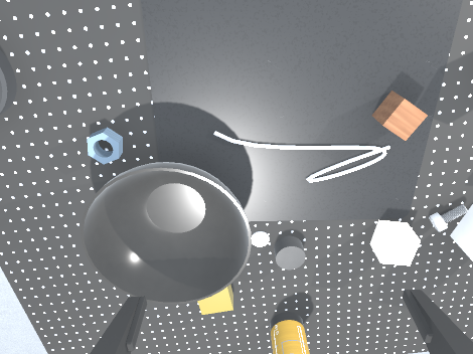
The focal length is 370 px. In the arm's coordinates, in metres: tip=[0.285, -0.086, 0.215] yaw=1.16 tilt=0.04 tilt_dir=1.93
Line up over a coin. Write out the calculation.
Coin: pixel (260, 238)
Going straight down, the gripper lands at: (246, 95)
Error right in the picture ≈ 0.014 m
Error up in the picture ≈ -0.187 m
Picture right, in the arm's axes = (cos(yaw), sin(yaw)) = (cos(1.16), sin(1.16)) = (0.399, 0.917)
Picture up, in the arm's axes = (-sin(yaw), cos(yaw)) = (-0.917, 0.399)
Move = error right · picture right + error up · picture up = 0.014 · (0.399, 0.917) + (-0.187) · (-0.917, 0.399) = (0.177, -0.062) m
Target = tip + move = (0.285, -0.086) + (0.177, -0.062) = (0.462, -0.148) m
Distance to move = √(0.177² + (-0.062)²) = 0.188 m
Lined up before the move (within 0.02 m)? 0.188 ≥ 0.02, so no
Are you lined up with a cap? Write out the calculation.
Cap: pixel (289, 252)
Going straight down, the gripper lands at: (246, 95)
Error right in the picture ≈ 0.049 m
Error up in the picture ≈ -0.196 m
Picture right, in the arm's axes = (cos(yaw), sin(yaw)) = (cos(1.16), sin(1.16)) = (0.399, 0.917)
Picture up, in the arm's axes = (-sin(yaw), cos(yaw)) = (-0.917, 0.399)
Move = error right · picture right + error up · picture up = 0.049 · (0.399, 0.917) + (-0.196) · (-0.917, 0.399) = (0.199, -0.033) m
Target = tip + move = (0.285, -0.086) + (0.199, -0.033) = (0.484, -0.119) m
Distance to move = √(0.199² + (-0.033)²) = 0.202 m
Lined up (within 0.02 m)? 0.202 ≥ 0.02, so no
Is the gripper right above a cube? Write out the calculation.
Cube: pixel (399, 116)
Going straight down, the gripper lands at: (246, 95)
Error right in the picture ≈ 0.154 m
Error up in the picture ≈ -0.017 m
Picture right, in the arm's axes = (cos(yaw), sin(yaw)) = (cos(1.16), sin(1.16)) = (0.399, 0.917)
Picture up, in the arm's axes = (-sin(yaw), cos(yaw)) = (-0.917, 0.399)
Move = error right · picture right + error up · picture up = 0.154 · (0.399, 0.917) + (-0.017) · (-0.917, 0.399) = (0.077, 0.134) m
Target = tip + move = (0.285, -0.086) + (0.077, 0.134) = (0.362, 0.048) m
Distance to move = √(0.077² + 0.134²) = 0.155 m
Lined up (within 0.02 m)? 0.155 ≥ 0.02, so no
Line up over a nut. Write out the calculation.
Nut: pixel (102, 153)
Going straight down, the gripper lands at: (246, 95)
Error right in the picture ≈ -0.159 m
Error up in the picture ≈ -0.057 m
Picture right, in the arm's axes = (cos(yaw), sin(yaw)) = (cos(1.16), sin(1.16)) = (0.399, 0.917)
Picture up, in the arm's axes = (-sin(yaw), cos(yaw)) = (-0.917, 0.399)
Move = error right · picture right + error up · picture up = -0.159 · (0.399, 0.917) + (-0.057) · (-0.917, 0.399) = (-0.011, -0.169) m
Target = tip + move = (0.285, -0.086) + (-0.011, -0.169) = (0.274, -0.255) m
Distance to move = √((-0.011)² + (-0.169)²) = 0.169 m
Lined up before the move (within 0.02 m)? 0.169 ≥ 0.02, so no
